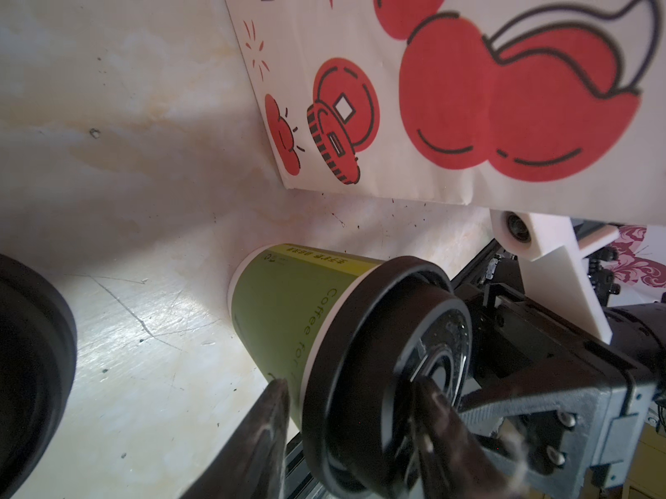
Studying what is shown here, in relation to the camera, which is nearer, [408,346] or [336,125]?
[408,346]

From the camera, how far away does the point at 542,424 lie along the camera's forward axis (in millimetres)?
137

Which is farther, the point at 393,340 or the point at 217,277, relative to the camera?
the point at 217,277

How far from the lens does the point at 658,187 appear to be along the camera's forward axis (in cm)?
5.5

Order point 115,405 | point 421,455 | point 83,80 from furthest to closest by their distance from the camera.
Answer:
point 115,405 > point 83,80 > point 421,455

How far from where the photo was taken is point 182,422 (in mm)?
174

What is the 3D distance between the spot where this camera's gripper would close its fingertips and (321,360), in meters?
0.02

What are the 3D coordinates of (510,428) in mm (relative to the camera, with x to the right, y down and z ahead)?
(96, 90, 148)

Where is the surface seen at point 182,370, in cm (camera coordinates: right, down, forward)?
(-8.5, 6.4, 16.7)

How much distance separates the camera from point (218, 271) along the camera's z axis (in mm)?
168

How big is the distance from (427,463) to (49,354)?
0.414ft

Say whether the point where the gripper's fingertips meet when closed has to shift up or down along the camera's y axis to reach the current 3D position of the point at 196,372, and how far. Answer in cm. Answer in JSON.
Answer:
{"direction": "down", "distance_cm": 2.1}

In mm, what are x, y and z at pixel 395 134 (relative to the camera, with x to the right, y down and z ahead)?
(23, -39, 99)

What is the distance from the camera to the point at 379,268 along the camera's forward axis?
4.11 inches

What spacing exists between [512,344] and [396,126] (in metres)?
0.16

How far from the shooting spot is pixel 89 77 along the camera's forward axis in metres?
0.12

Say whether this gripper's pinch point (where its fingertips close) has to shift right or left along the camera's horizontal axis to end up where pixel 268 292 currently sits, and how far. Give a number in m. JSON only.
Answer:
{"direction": "left", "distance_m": 0.035}

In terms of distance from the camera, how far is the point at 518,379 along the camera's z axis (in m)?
0.13

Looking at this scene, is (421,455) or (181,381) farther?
(181,381)

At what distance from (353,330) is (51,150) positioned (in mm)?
134

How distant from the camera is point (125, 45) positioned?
0.12 meters

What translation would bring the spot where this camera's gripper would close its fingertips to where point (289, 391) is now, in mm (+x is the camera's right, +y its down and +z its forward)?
(-20, 0, 7)

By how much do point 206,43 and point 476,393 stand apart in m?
0.21

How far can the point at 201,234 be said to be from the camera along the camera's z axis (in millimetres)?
158

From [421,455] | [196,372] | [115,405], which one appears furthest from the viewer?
[196,372]

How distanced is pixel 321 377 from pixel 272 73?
13.1 centimetres

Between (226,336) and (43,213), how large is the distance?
0.337 feet
